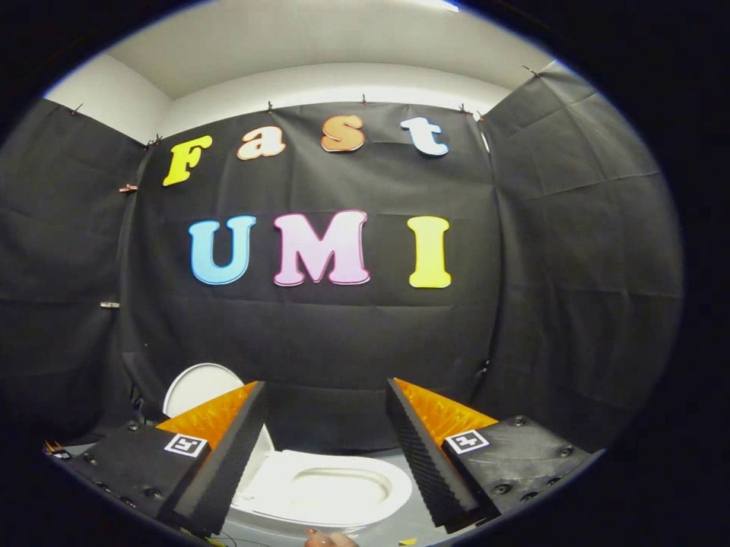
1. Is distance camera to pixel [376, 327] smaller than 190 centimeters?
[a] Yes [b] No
a
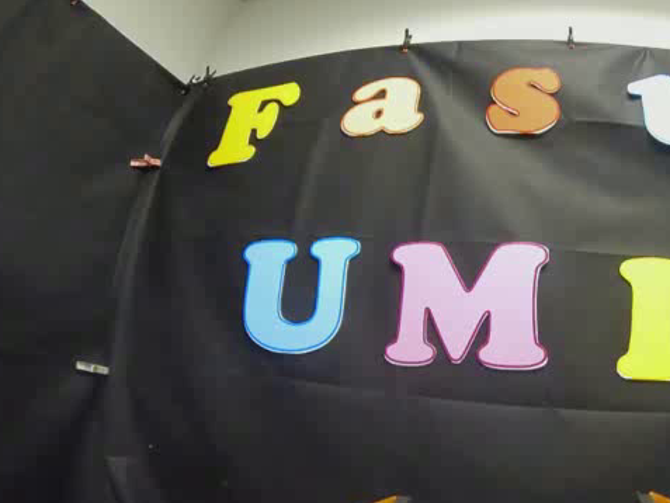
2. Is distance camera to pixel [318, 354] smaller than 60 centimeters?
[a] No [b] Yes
a
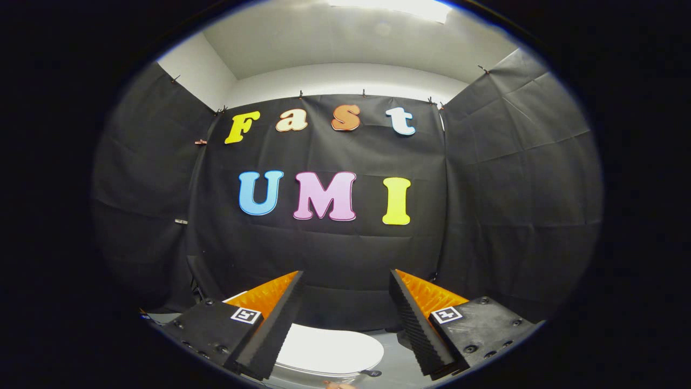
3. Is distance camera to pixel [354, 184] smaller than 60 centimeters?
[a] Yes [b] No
b
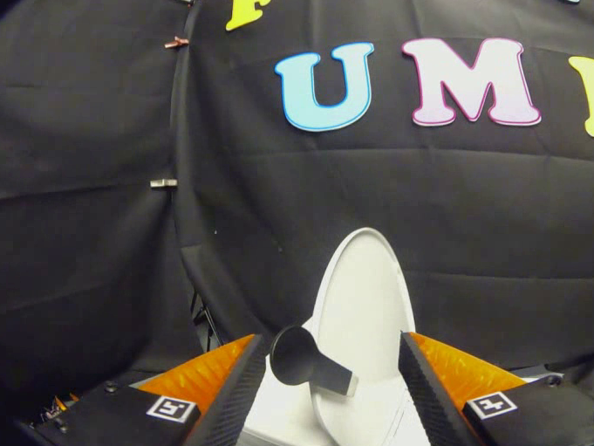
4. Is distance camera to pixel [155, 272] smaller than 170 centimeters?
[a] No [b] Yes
b
